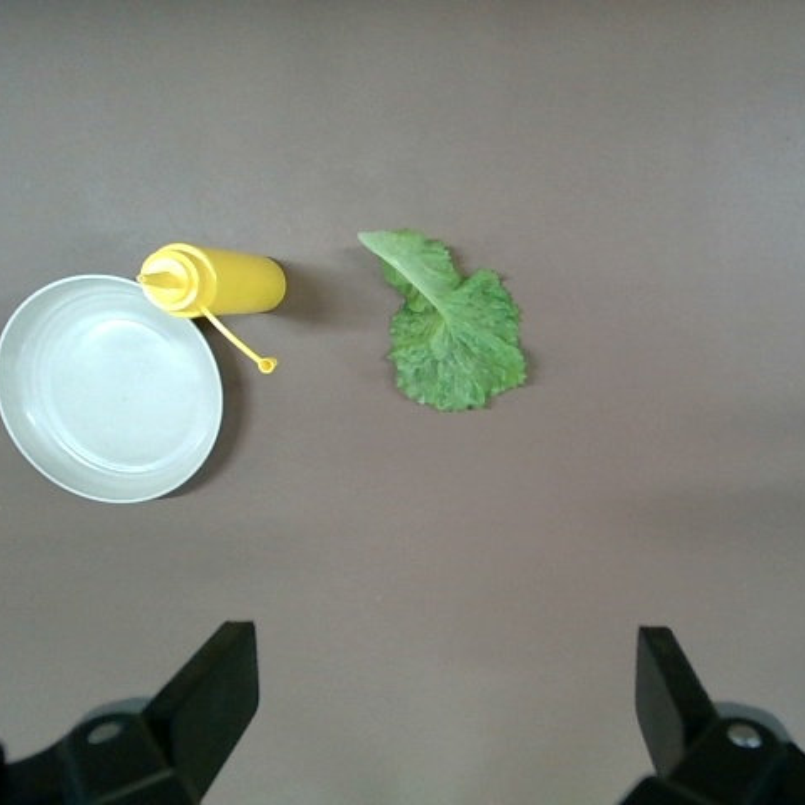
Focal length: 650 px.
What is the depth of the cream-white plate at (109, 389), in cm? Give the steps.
True span ≈ 19.8 cm
Opposite edges: (9, 323), (204, 459)
Apparent span = √((204 - 9)² + (459 - 323)²) = 238 px
Distance from the camera = focal length × true span / apparent span = 650 × 19.8 / 238 = 54.1 cm
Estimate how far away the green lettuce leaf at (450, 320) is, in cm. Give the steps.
True span ≈ 14.3 cm
Opposite edges: (430, 240), (473, 407)
Apparent span = √((473 - 430)² + (407 - 240)²) = 172 px
Distance from the camera = focal length × true span / apparent span = 650 × 14.3 / 172 = 54.0 cm
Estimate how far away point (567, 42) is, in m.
0.510
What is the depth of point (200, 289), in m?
0.414
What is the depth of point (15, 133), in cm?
53.8
